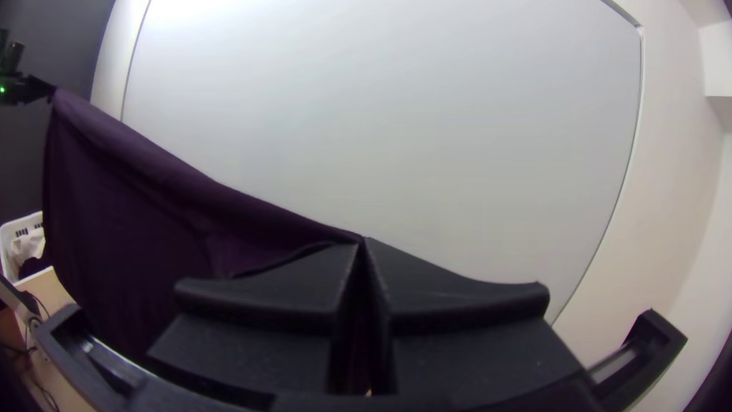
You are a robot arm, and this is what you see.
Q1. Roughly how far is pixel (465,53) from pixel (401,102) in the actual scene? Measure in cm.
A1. 16.9

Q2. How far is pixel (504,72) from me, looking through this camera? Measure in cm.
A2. 43.2

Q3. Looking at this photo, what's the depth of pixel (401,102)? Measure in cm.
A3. 48.8

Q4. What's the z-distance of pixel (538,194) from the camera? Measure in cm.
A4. 48.1

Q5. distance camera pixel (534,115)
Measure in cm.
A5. 44.1

